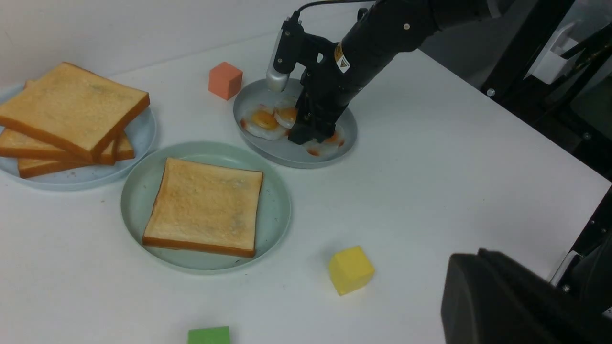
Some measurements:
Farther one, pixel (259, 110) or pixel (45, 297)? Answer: Pixel (259, 110)
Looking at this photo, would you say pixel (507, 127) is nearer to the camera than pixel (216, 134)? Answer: Nope
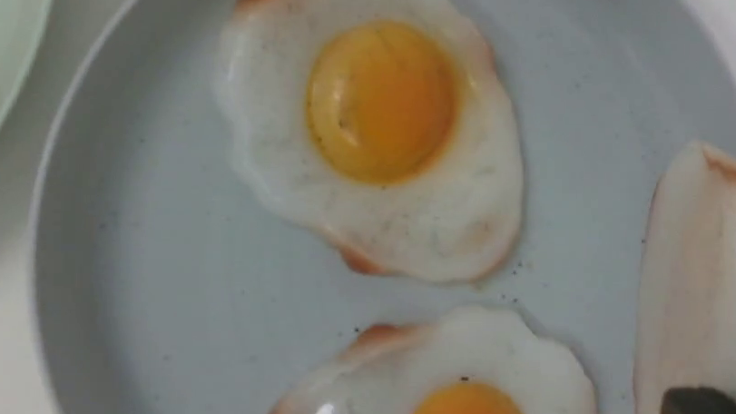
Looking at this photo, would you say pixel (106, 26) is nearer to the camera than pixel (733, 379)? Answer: Nope
